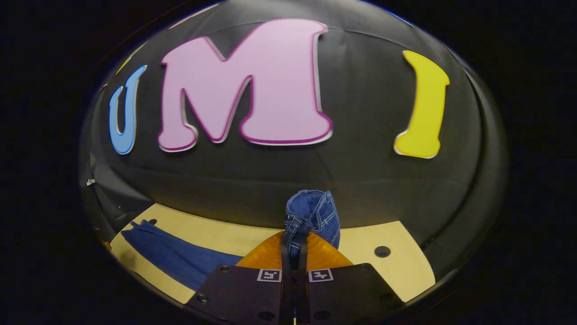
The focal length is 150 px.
What is the depth value of the spot at pixel (x=345, y=92)?
=> about 24.9 cm
Based on this photo, what's the distance between the spot at pixel (x=300, y=174) and the spot at pixel (x=292, y=173)?
=> about 2.2 cm
The spot at pixel (x=274, y=209) or the spot at pixel (x=292, y=173): which one is nearer the camera?
=> the spot at pixel (x=292, y=173)
